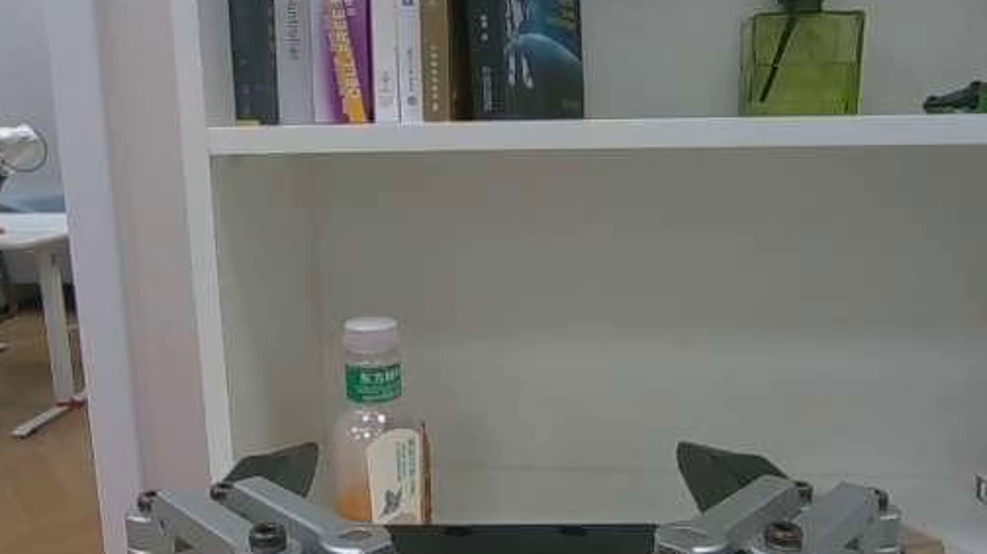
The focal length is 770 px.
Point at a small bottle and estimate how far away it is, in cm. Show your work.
Position in the image: (801, 49)
Edges: (743, 46), (862, 46)
Size in pixels = 862 - 743 = 119 px
Actual size ~ 9.6 cm
Distance from the camera = focal length * actual size / size in pixels = 770 * 9.6 / 119 = 62.1 cm
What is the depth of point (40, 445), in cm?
281.8
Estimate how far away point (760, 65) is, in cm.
65.1
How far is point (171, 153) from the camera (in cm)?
73.4
